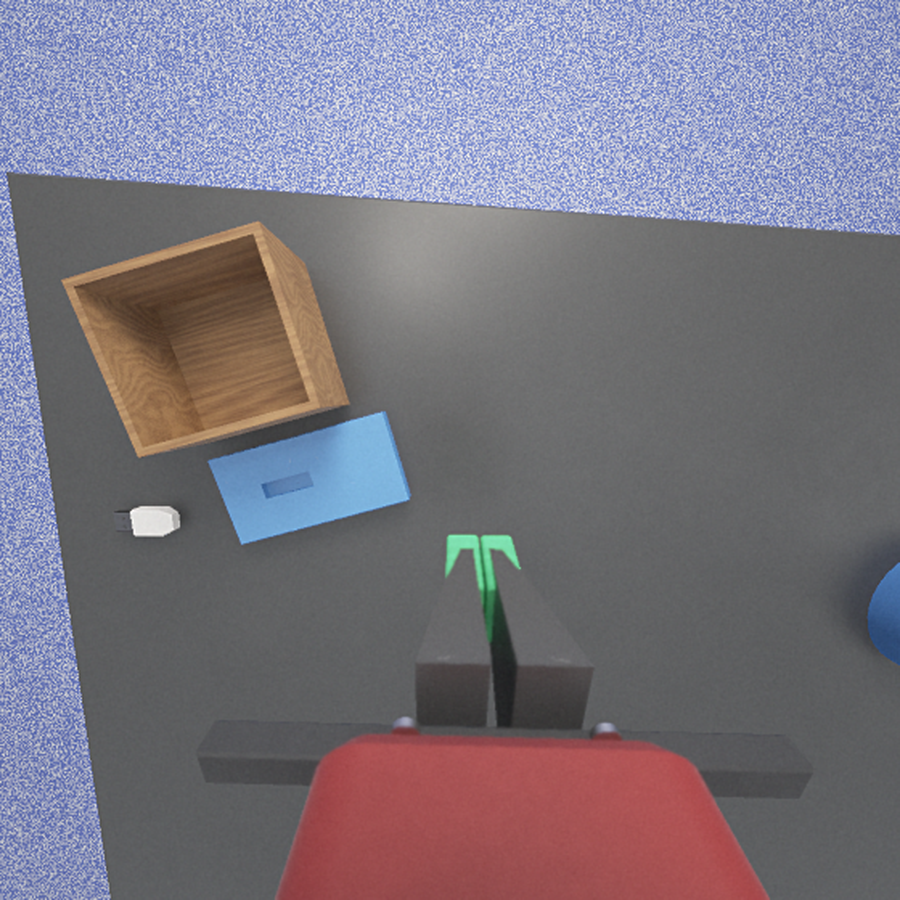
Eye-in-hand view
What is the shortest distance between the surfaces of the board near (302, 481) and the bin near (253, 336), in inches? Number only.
0.4
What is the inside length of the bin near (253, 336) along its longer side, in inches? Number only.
3.2
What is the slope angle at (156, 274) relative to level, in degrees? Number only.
90
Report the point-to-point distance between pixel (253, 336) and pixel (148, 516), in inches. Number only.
4.8
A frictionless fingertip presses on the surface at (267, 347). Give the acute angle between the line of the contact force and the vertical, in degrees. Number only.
0
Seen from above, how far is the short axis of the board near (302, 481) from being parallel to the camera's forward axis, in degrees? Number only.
15
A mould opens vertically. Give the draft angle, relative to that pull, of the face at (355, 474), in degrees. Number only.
90
